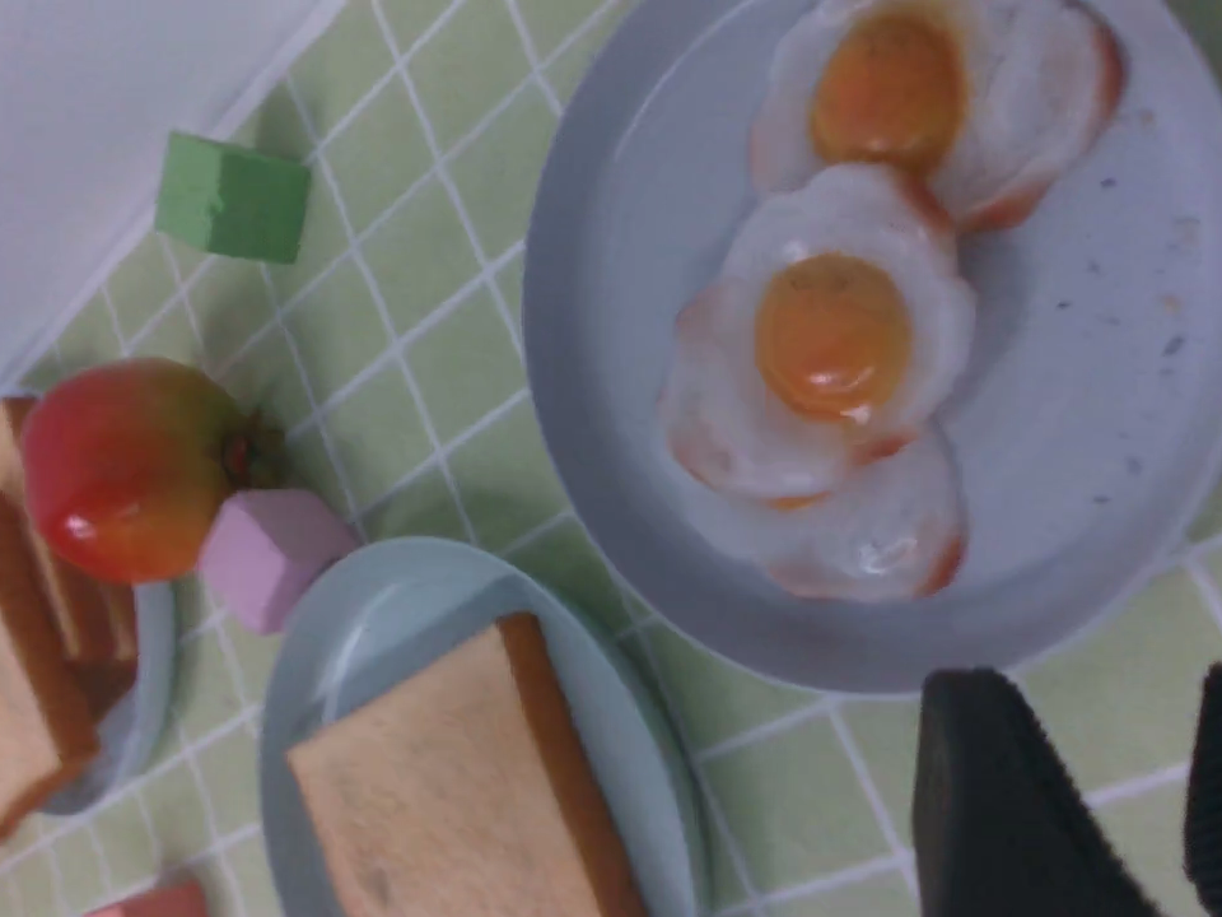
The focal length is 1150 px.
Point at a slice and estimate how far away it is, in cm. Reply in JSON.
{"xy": [447, 785], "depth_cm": 35.5}
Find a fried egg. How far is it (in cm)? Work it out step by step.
Location: (962, 91)
Edge pixels: (758, 115), (1110, 115)
Apparent size = 1110 - 758 = 352 px
Physical size: about 8.5 cm
Depth = focal length * physical size / apparent size = 1150 * 8.5 / 352 = 27.8 cm
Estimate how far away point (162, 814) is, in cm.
49.1
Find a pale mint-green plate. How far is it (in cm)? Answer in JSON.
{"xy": [419, 590], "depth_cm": 38.2}
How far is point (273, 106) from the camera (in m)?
0.422
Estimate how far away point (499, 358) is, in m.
0.362
